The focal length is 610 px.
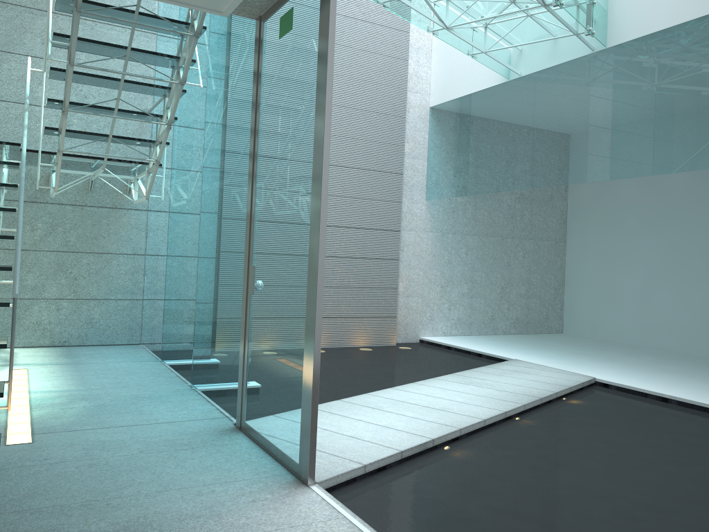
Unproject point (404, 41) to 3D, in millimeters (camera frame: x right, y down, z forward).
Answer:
(539, -2209, 6686)

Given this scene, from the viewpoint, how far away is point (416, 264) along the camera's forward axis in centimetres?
700

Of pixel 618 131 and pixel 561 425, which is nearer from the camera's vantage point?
pixel 561 425

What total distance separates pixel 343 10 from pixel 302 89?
4.19 metres

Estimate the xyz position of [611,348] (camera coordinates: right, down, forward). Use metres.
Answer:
(2.83, 1.14, 6.75)

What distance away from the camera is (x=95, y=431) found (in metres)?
2.86

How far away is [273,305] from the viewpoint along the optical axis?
8.88 ft

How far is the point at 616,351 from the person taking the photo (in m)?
6.54

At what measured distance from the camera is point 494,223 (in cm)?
755

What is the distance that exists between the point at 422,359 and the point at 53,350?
3204 millimetres

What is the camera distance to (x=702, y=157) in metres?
4.21

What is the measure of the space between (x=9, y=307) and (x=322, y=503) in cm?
399

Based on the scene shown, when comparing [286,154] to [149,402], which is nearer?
[286,154]

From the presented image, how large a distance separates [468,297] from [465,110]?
2.23m

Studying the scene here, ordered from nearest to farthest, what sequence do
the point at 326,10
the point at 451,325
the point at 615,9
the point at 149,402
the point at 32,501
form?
the point at 32,501 < the point at 326,10 < the point at 149,402 < the point at 615,9 < the point at 451,325

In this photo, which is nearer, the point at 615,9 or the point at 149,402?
the point at 149,402

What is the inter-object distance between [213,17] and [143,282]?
2634 mm

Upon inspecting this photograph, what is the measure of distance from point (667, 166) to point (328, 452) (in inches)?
130

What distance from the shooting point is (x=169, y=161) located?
4821mm

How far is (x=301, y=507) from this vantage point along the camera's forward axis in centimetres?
210

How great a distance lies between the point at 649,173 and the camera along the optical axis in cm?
456

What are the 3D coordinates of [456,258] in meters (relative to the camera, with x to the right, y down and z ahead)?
(1.21, 0.16, 7.27)

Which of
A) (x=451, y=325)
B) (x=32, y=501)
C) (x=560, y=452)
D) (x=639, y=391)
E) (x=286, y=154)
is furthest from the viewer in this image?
(x=451, y=325)
